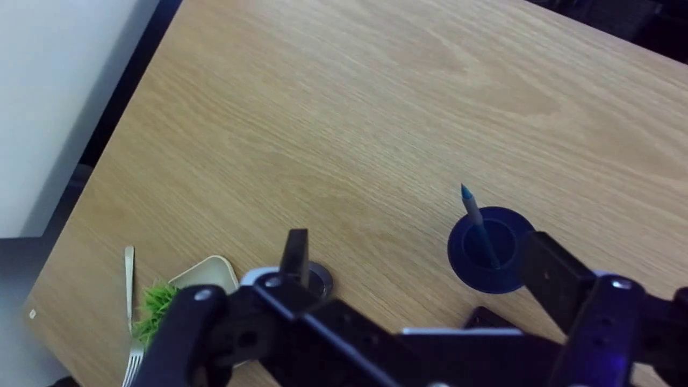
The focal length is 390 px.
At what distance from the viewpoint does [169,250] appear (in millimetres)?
554

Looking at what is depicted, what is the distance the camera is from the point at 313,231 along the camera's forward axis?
18.90 inches

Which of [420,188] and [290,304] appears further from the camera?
[420,188]

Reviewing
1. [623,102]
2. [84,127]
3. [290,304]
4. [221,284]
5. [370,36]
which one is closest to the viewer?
[290,304]

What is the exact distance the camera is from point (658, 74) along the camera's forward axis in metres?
0.373

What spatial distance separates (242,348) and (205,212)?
44.9 centimetres

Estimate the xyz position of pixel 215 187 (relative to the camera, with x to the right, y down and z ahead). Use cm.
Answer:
(-17.4, -1.1, 53.0)

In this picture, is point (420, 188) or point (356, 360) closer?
point (356, 360)

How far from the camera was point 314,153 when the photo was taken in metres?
0.484

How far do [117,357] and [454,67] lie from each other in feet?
2.015

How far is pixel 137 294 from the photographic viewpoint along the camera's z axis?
573mm

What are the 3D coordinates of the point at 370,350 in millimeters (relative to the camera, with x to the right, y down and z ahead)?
(5, 32, 81)

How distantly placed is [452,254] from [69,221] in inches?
23.83

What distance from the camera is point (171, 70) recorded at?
569 millimetres

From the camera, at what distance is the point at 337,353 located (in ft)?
0.277

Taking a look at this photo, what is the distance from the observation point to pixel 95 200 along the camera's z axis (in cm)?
61.0

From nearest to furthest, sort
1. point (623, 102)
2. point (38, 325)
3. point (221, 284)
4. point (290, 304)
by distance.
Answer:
point (290, 304) → point (623, 102) → point (221, 284) → point (38, 325)

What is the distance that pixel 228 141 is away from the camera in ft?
1.729

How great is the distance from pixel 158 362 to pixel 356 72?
432 mm

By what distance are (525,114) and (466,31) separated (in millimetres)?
112

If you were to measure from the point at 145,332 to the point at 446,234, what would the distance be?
1.250ft

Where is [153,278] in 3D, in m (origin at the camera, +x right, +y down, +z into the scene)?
(-0.274, 0.120, 0.564)

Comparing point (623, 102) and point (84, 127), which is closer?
point (623, 102)
